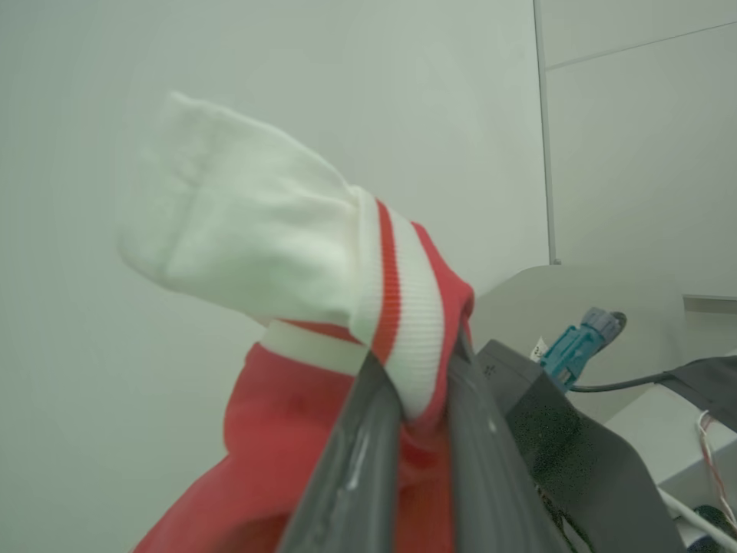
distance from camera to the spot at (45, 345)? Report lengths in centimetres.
45.2cm
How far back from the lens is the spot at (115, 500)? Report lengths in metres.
0.496m
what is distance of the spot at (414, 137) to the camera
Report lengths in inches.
36.4in
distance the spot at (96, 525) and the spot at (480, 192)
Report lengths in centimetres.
114.3cm
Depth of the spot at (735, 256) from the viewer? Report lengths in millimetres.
1278mm
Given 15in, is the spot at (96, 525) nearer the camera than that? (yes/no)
No
